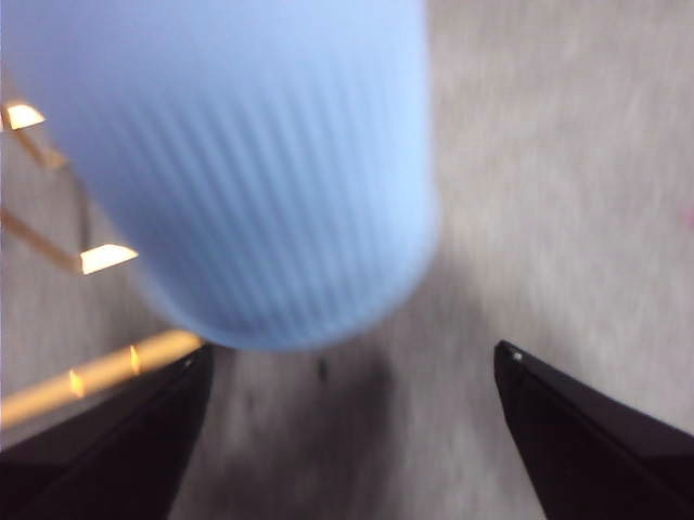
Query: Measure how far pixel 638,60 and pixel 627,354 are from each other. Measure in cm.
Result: 17.4 centimeters
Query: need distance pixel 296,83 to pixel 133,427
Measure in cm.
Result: 6.8 centimeters
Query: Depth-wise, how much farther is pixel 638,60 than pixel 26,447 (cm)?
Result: 18.5 centimeters
